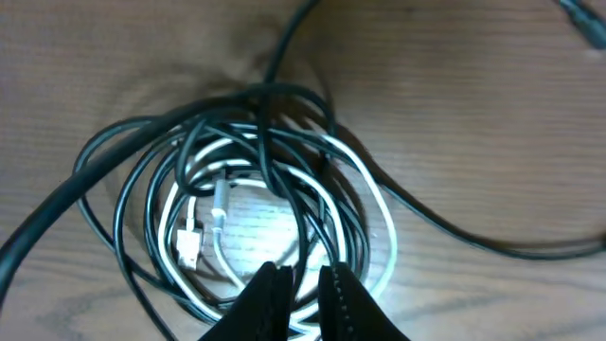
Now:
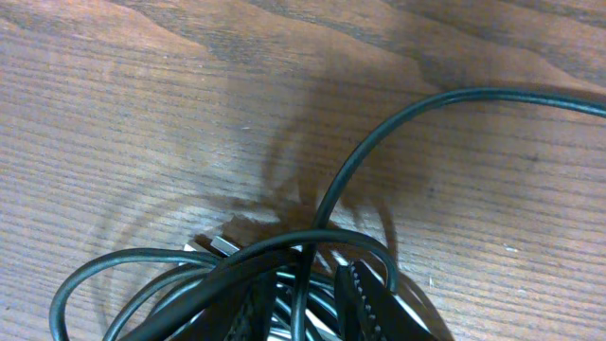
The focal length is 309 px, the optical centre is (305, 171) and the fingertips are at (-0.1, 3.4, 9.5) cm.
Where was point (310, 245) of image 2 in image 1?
[264, 97]
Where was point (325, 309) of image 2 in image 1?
[287, 151]
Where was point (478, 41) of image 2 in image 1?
out of view
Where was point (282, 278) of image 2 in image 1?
[245, 129]
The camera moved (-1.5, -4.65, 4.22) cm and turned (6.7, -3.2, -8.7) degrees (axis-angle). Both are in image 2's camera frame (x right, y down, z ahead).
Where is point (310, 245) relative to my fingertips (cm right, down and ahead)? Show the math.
Match in image 1: (264, 97)
Lens distortion: small
With the camera's turn undone = (264, 97) rotated by (-6.7, 3.2, 8.7) degrees = (291, 131)
Disparity in y = 131 - 245 = -114 px
Pixels from centre = 131 - 171 = -40 px
Depth = (focal length * move down - pixels from centre * move ahead) / disparity = (309 * (-4.65) - (-40) * 4.22) / (-114) = (-1436.85 - (-168.8)) / (-114) = -1268.05 / (-114) = 11.1 cm
Right of the camera = (x - centre x) * depth / focal length = (310 - 305) * 11.1 / 309 = 0.2 cm
Down from the camera = (y - centre y) * depth / focal length = (245 - 171) * 11.1 / 309 = 2.7 cm
From the fingertips = (right, down, depth) - fingertips = (0.2, 2.7, 11.1) - (-0.1, 3.4, 9.5) = (0.3, -0.7, 1.6) cm
Would the fingertips close on that exact spot? no
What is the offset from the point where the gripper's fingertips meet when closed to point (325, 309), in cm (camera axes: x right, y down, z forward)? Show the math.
Match in image 1: (287, 151)
Lens distortion: small
With the camera's turn undone = (287, 151) rotated by (-6.7, 3.2, 8.7) degrees = (305, 186)
Disparity in y = 186 - 309 = -123 px
Pixels from centre = 186 - 171 = 15 px
Depth = (focal length * move down - pixels from centre * move ahead) / disparity = (309 * (-4.65) - 15 * 4.22) / (-123) = (-1436.85 - 63.3) / (-123) = -1500.15 / (-123) = 12.2 cm
Right of the camera = (x - centre x) * depth / focal length = (325 - 305) * 12.2 / 309 = 0.8 cm
Down from the camera = (y - centre y) * depth / focal length = (309 - 171) * 12.2 / 309 = 5.4 cm
From the fingertips = (right, down, depth) - fingertips = (0.8, 5.4, 12.2) - (-0.1, 3.4, 9.5) = (0.9, 2.0, 2.7) cm
Would the fingertips close on that exact spot? no
